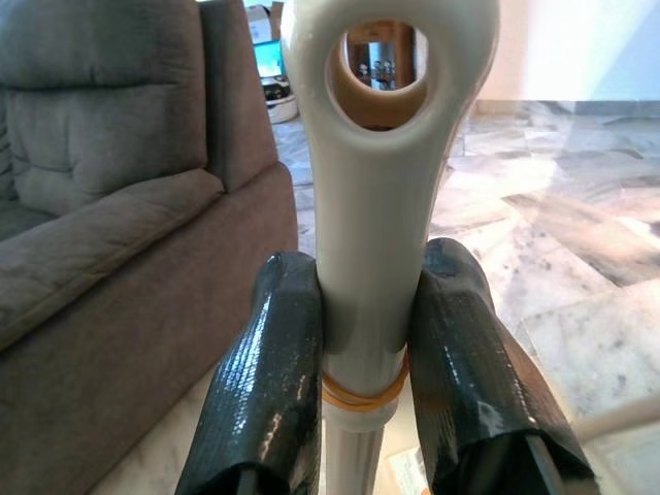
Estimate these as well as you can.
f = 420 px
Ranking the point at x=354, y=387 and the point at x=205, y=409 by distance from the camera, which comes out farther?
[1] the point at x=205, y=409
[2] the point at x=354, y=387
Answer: [2] the point at x=354, y=387
